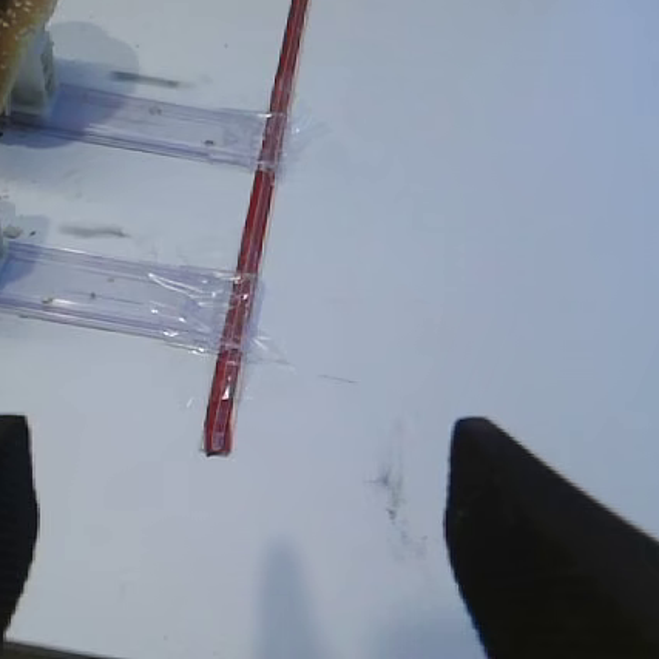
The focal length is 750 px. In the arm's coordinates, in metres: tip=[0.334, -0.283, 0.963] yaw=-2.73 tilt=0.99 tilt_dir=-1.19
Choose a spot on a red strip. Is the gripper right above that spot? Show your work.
Red strip: pixel (218, 426)
Where the gripper would land: (214, 648)
Gap right in the picture ≈ 0.001 m
Gap up in the picture ≈ 0.079 m
Picture right, in the arm's axes = (cos(yaw), sin(yaw)) = (cos(-2.73), sin(-2.73)) = (-0.916, -0.400)
Picture up, in the arm's axes = (-sin(yaw), cos(yaw)) = (0.400, -0.916)
Move = gap right * picture right + gap up * picture up = 0.001 * (-0.916, -0.400) + 0.079 * (0.400, -0.916) = (0.031, -0.073) m
Target = tip + move = (0.334, -0.283) + (0.031, -0.073) = (0.365, -0.356) m
Distance to move = sqrt(0.031^2 + (-0.073)^2) = 0.079 m
Lined up (within 0.02 m)? 0.079 >= 0.02, so no
